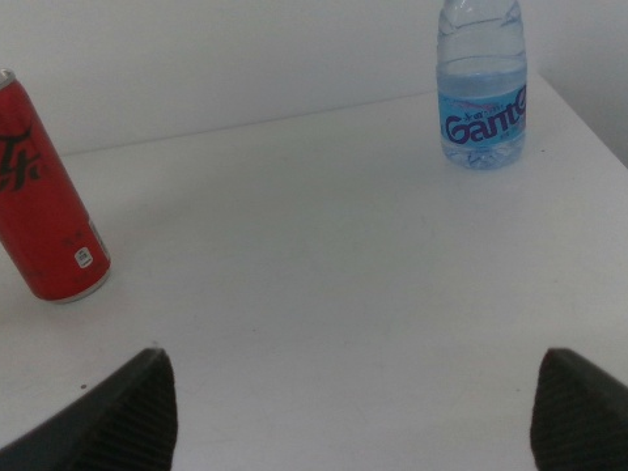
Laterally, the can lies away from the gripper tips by 193 mm to the left.
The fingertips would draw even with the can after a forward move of 252 mm.
